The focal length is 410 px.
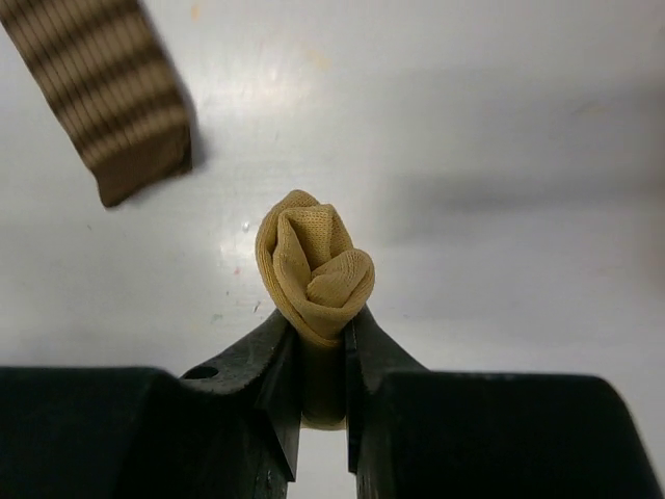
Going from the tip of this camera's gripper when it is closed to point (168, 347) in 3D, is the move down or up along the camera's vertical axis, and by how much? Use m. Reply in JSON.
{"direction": "down", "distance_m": 0.053}

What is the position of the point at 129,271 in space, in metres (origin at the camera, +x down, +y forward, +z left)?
(0.016, 0.273, 0.142)

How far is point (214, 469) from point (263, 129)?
0.678 ft

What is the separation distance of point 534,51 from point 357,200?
0.385 feet

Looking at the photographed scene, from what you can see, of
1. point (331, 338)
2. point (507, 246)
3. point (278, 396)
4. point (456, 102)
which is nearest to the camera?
point (278, 396)

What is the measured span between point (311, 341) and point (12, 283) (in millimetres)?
285

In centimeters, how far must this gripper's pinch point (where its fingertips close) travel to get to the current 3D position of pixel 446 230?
11.3

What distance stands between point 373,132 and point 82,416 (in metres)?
0.210

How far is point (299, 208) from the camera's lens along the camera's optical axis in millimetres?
133

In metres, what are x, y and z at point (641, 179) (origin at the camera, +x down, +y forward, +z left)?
(-0.036, 0.214, -0.159)

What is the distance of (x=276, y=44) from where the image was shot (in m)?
0.216

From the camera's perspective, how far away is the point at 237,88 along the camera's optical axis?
0.226m

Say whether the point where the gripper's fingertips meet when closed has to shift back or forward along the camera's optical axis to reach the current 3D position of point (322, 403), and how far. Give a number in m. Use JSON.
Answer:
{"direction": "back", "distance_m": 0.030}

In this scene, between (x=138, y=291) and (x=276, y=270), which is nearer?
(x=276, y=270)

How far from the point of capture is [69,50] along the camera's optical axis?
22.2 cm

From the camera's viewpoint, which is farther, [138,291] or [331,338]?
[138,291]

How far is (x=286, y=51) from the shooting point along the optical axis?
8.54 inches

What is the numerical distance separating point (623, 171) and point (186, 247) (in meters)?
0.257

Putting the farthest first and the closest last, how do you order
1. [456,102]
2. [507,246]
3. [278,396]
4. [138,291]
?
[138,291], [507,246], [456,102], [278,396]

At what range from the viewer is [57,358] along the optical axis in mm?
306

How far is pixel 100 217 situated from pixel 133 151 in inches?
2.33

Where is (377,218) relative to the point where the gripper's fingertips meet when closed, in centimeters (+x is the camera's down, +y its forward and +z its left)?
(-3.5, 9.0, -2.7)

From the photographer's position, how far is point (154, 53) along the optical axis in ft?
0.724

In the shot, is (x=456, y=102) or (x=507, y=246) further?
(x=507, y=246)

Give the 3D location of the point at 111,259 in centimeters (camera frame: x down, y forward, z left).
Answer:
(0.8, 27.2, 15.4)

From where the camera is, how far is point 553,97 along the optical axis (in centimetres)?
20.7

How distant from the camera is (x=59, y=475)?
3.0 centimetres
